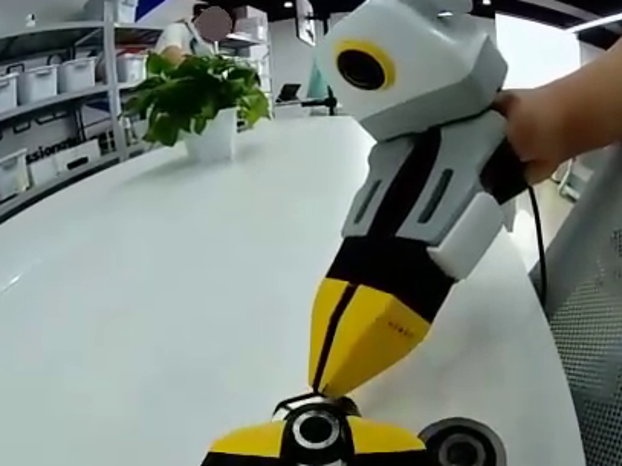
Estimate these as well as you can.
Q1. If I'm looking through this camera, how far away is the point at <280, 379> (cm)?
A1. 16.4

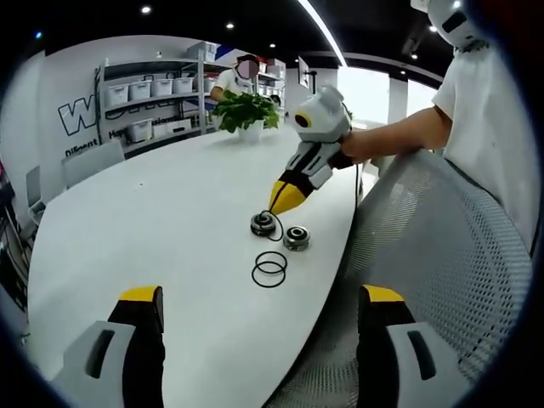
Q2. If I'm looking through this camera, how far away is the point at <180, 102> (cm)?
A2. 230.8

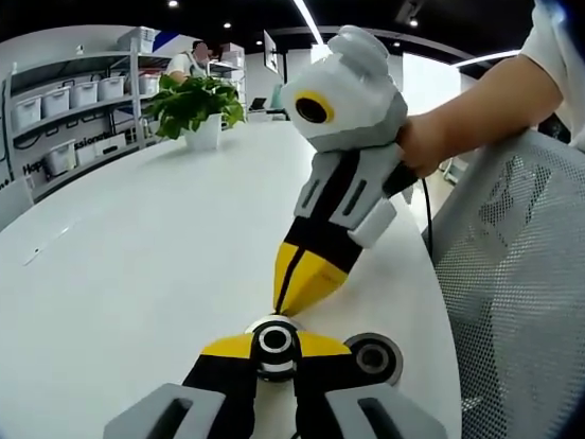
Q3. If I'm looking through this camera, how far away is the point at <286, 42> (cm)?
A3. 433.5

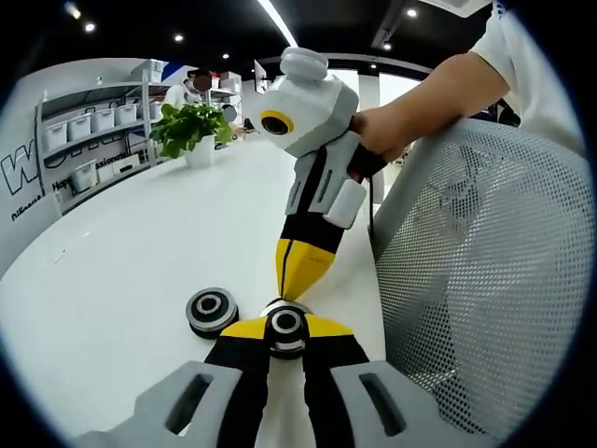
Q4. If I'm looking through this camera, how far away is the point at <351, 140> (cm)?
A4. 12.8

